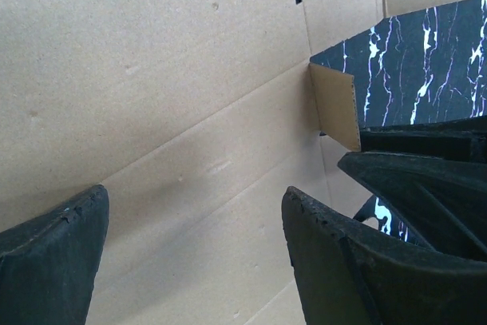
Query: In this wrist-cam shot, is the cardboard near [79, 73] on the left or the right side of the fingers? Reply in plain English.
Result: Looks like left.
Query: Camera distance of the cardboard near [79, 73], in cm? Reply in plain English.
Result: It's about 13.2 cm away.
